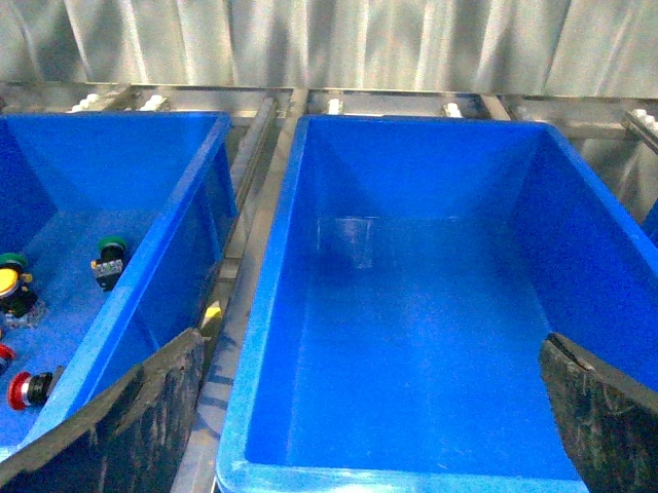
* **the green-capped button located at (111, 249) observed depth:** 59 cm
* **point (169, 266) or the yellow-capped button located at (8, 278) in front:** point (169, 266)
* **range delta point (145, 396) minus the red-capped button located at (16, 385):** -33 cm
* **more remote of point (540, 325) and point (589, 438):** point (540, 325)
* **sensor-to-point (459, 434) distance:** 41 cm
